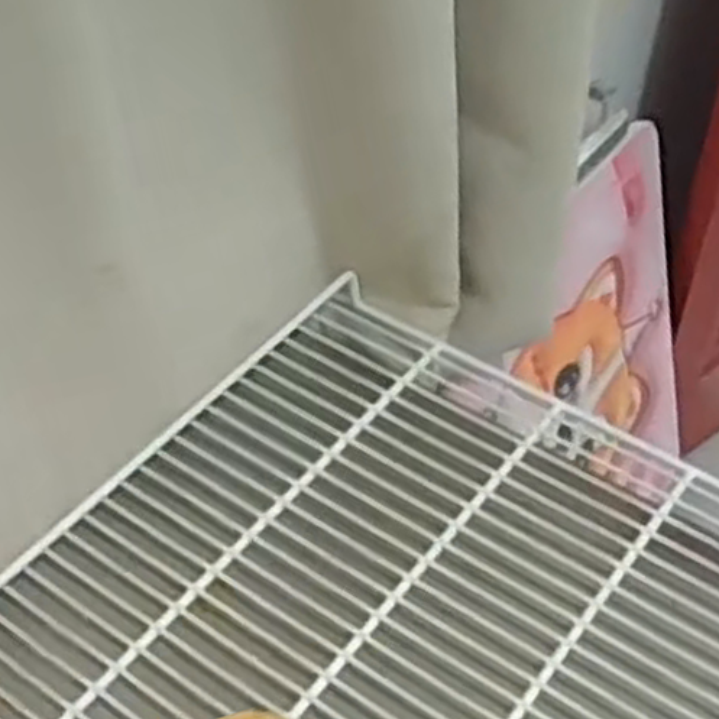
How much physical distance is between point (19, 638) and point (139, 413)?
191 mm

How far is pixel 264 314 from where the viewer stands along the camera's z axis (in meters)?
0.917

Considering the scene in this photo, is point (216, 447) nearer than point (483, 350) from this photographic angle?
Yes

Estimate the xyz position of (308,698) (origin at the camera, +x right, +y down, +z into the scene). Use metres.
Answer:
(-0.034, 0.224, 0.719)

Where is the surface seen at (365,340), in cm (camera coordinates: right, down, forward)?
(0.5, -1.5, 99.2)

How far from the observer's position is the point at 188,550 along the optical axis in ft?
2.649

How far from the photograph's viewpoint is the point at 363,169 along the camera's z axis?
858 millimetres

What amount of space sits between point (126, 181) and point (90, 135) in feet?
0.164

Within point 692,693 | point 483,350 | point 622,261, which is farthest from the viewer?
point 622,261

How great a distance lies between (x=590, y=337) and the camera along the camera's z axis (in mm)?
1336

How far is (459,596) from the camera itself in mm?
784

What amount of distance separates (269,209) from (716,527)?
1.369ft

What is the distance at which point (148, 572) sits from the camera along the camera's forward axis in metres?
0.794

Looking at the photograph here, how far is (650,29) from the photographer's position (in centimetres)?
129.4

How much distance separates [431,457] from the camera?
87.0 centimetres

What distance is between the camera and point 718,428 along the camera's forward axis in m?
2.101

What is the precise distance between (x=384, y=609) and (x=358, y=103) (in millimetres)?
357

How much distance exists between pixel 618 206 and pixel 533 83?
46.9 centimetres

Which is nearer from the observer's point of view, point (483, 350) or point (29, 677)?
point (29, 677)

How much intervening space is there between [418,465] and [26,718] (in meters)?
0.341

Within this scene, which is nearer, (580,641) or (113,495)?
(580,641)

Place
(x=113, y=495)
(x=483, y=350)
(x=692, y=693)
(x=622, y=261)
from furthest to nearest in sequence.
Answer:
(x=622, y=261), (x=483, y=350), (x=113, y=495), (x=692, y=693)

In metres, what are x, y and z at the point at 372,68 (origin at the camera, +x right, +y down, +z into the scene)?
(0.009, -0.197, 0.791)
